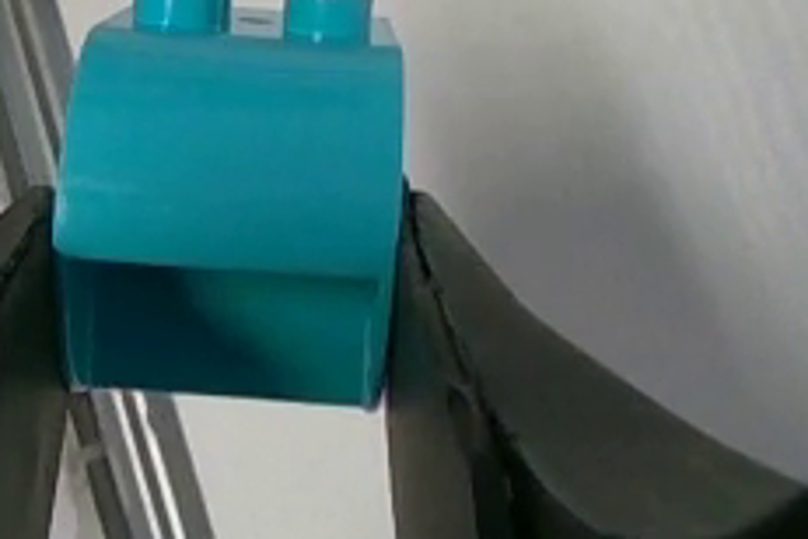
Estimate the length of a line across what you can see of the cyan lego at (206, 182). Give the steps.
True span ~ 3.1 cm
Opposite edges: (64, 173), (400, 196)
Apparent span = sqrt((400 - 64)**2 + (196 - 173)**2) = 337 px
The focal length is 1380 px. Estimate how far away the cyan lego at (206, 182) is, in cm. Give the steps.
Depth = focal length * true span / apparent span = 1380 * 3.1 / 337 = 12.7 cm
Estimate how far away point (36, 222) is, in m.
0.13
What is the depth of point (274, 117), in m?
0.13
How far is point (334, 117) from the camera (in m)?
0.13
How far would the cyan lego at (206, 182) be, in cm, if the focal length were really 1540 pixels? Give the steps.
Depth = focal length * true span / apparent span = 1540 * 3.1 / 337 = 14.2 cm
